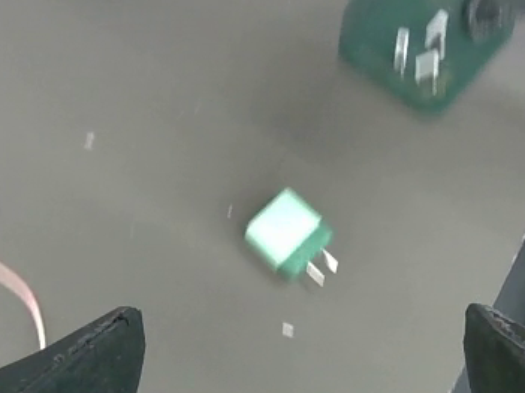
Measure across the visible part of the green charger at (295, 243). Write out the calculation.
True size ≈ 4.7 cm
Edge pixels: (271, 268), (322, 217)
Size in pixels = √((322 − 271)² + (268 − 217)²) = 72 px
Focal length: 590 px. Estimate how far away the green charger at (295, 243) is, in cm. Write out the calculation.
Distance from the camera = focal length × true size / size in pixels = 590 × 4.7 / 72 = 38.5 cm
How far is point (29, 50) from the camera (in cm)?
40.5
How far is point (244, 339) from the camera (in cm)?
38.5
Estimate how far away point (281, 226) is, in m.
0.379
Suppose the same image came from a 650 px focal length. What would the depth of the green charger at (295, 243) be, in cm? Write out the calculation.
Distance from the camera = focal length × true size / size in pixels = 650 × 4.7 / 72 = 42.4 cm
